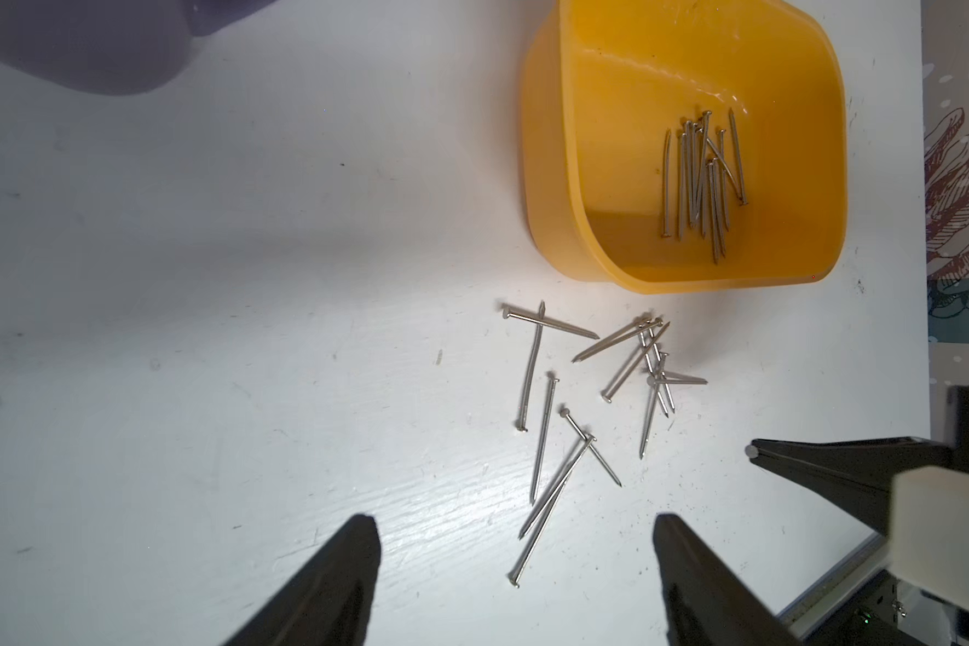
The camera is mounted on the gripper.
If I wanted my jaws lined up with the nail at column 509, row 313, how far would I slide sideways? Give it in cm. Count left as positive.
0.6

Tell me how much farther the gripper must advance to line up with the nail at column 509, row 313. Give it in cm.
13.0

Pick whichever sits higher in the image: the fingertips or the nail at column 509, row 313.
the nail at column 509, row 313

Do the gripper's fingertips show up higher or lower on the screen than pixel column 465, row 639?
higher

